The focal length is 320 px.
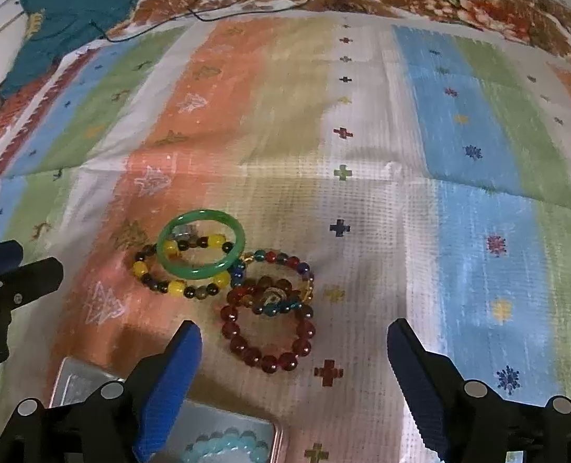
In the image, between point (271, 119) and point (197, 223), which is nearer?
point (197, 223)

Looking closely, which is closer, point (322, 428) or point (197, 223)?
point (322, 428)

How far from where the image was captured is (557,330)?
19.2 cm

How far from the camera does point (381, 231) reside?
0.835 ft

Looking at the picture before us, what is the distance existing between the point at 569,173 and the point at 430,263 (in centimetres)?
25.6

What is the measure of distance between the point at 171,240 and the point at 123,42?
0.567m

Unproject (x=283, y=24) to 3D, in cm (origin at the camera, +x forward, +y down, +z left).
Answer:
(47.9, -36.2, 0.7)

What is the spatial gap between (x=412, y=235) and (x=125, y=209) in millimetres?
269

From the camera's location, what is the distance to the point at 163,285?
9.69 inches

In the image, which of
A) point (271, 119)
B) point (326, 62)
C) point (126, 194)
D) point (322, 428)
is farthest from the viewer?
point (326, 62)

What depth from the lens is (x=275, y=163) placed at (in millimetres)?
303

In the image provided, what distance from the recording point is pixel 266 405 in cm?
19.8

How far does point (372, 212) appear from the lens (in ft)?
0.867

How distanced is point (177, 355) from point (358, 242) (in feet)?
0.613

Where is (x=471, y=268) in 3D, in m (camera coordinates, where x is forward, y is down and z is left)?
(0.231, 0.029, -0.151)

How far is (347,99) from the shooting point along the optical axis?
13.75 inches

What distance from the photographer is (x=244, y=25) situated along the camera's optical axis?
19.23 inches

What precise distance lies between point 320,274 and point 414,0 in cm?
66.4

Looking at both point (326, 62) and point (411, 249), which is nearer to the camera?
point (411, 249)

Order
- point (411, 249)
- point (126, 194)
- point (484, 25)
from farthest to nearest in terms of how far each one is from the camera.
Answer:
point (484, 25) > point (126, 194) > point (411, 249)

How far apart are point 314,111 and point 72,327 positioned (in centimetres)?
32.7

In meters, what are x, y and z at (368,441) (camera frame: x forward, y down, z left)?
(0.169, 0.134, -0.052)

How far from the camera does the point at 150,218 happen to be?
0.287 m
